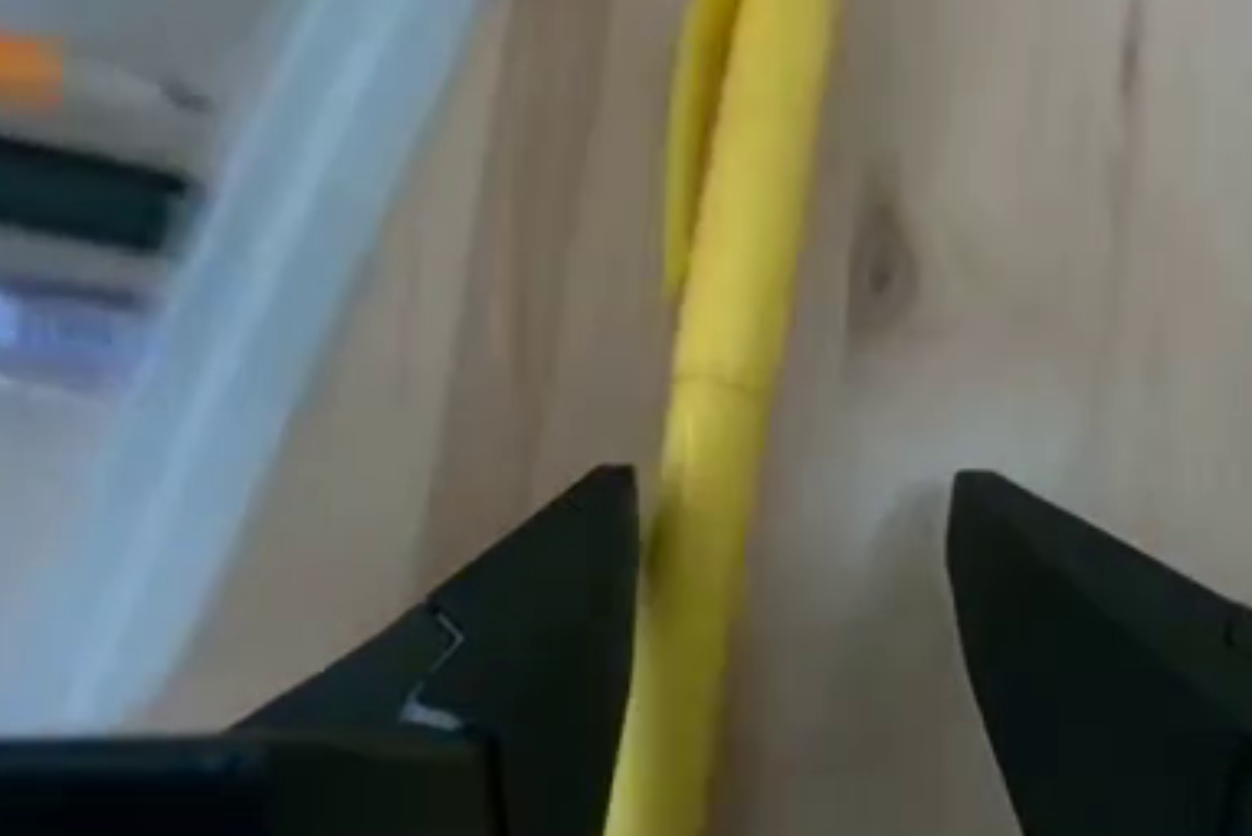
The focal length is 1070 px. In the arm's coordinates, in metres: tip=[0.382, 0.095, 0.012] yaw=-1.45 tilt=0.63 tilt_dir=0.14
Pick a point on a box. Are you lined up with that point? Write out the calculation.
Box: at (316, 155)
Where the gripper would land if lowered vertically: (794, 524)
Offset right in the image ~ -0.052 m
Offset up in the image ~ 0.040 m
Image right, in the arm's axes = (cos(yaw), sin(yaw)) = (cos(-1.45), sin(-1.45)) = (0.121, -0.993)
Image up, in the arm's axes = (-sin(yaw), cos(yaw)) = (0.993, 0.121)
Move = offset right * image right + offset up * image up = -0.052 * (0.121, -0.993) + 0.040 * (0.993, 0.121) = (0.033, 0.056) m
Target = tip + move = (0.382, 0.095) + (0.033, 0.056) = (0.415, 0.151) m
Distance to move = sqrt(0.033**2 + 0.056**2) = 0.065 m
Lined up (within 0.02 m)? 0.065 >= 0.02, so no
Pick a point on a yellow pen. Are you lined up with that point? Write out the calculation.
Yellow pen: at (735, 290)
Where the gripper would land if lowered vertically: (794, 524)
Offset right in the image ~ -0.006 m
Offset up in the image ~ 0.023 m
Image right, in the arm's axes = (cos(yaw), sin(yaw)) = (cos(-1.45), sin(-1.45)) = (0.121, -0.993)
Image up, in the arm's axes = (-sin(yaw), cos(yaw)) = (0.993, 0.121)
Move = offset right * image right + offset up * image up = -0.006 * (0.121, -0.993) + 0.023 * (0.993, 0.121) = (0.022, 0.009) m
Target = tip + move = (0.382, 0.095) + (0.022, 0.009) = (0.404, 0.104) m
Distance to move = sqrt(0.022**2 + 0.009**2) = 0.024 m
Lined up (within 0.02 m)? 0.024 >= 0.02, so no
